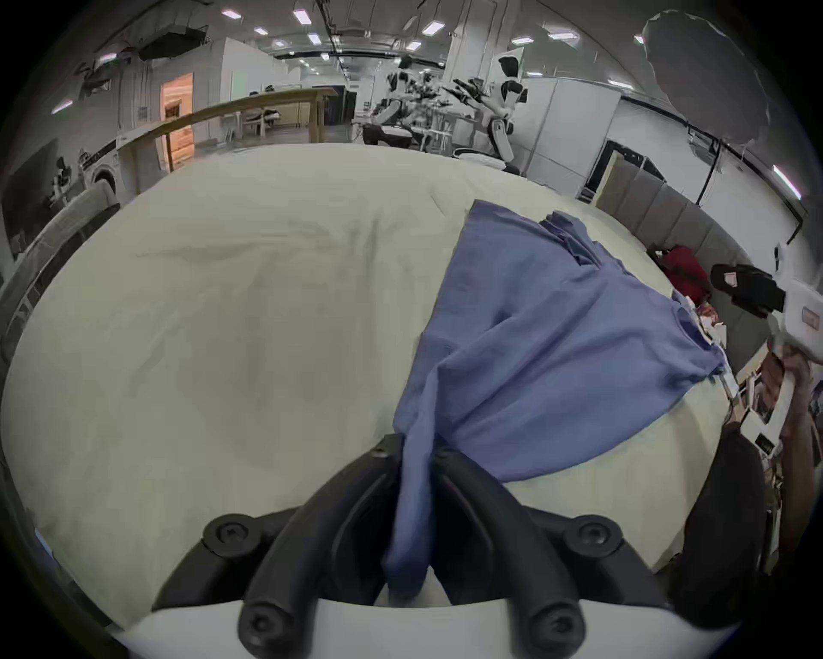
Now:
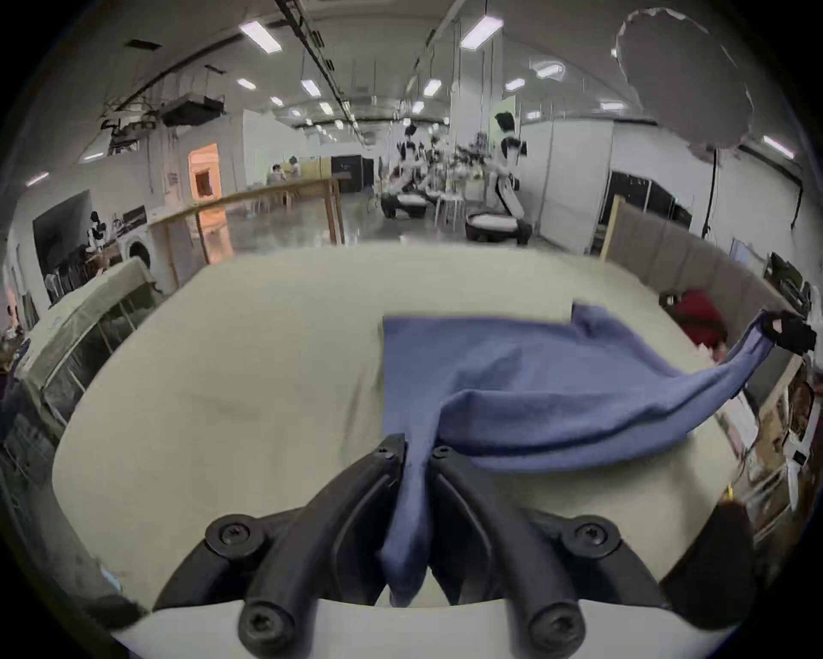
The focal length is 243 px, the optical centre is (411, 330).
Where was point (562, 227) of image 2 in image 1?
[549, 180]
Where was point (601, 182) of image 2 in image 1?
[595, 147]
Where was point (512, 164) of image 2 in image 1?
[509, 108]
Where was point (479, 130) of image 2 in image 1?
[475, 76]
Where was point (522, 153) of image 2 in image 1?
[521, 100]
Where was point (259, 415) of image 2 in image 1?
[238, 250]
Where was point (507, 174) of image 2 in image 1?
[503, 116]
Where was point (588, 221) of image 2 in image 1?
[577, 178]
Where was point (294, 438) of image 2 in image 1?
[290, 267]
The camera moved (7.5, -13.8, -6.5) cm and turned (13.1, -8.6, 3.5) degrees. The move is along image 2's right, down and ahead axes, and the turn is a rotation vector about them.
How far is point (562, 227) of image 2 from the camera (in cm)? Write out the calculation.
In image 1: (549, 180)
Lens distortion: too large to triangulate
Depth ≈ 251.5 cm
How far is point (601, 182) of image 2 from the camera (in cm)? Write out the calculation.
In image 1: (595, 147)
Lens distortion: too large to triangulate
Depth ≈ 175.6 cm
